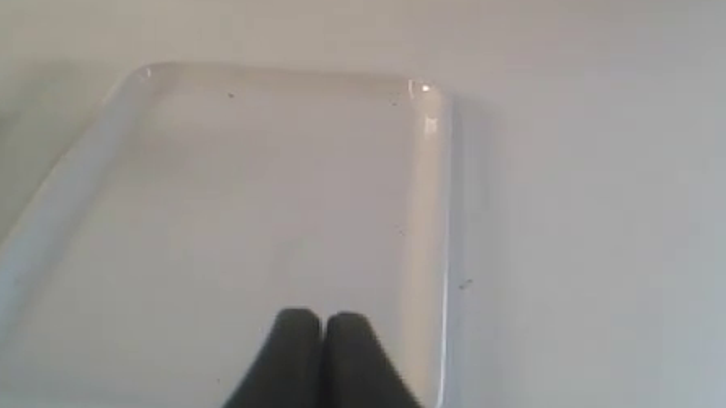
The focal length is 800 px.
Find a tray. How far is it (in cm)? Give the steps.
Position in the image: (435, 233)
Endpoints: (2, 243), (447, 273)
Apparent size = sqrt((447 - 2)^2 + (273 - 243)^2) = 446 px
Physical size ≈ 20.6 cm
Distance = focal length * physical size / apparent size = 800 * 20.6 / 446 = 37.0 cm
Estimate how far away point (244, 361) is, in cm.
32.3
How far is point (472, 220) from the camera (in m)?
0.39
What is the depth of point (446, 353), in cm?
32.5
